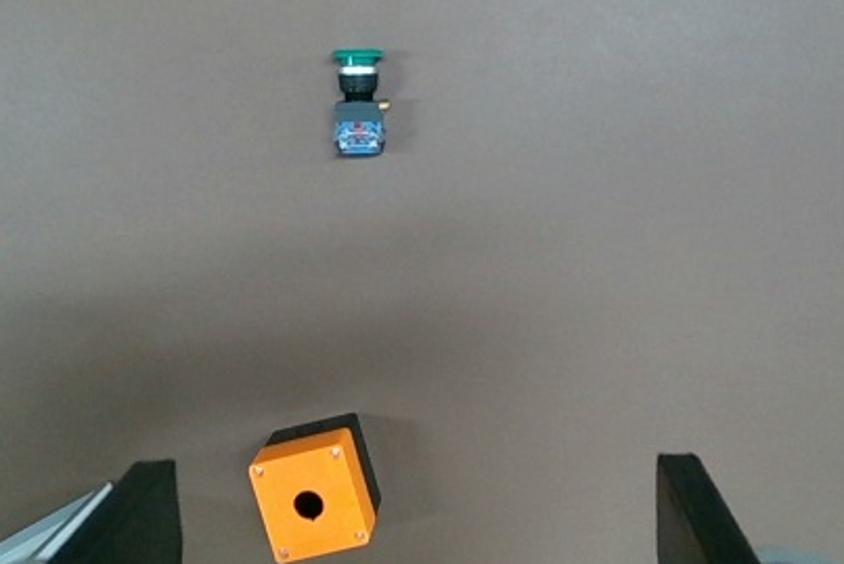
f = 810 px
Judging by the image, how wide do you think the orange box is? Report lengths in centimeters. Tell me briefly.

Maybe 8.4 centimeters.

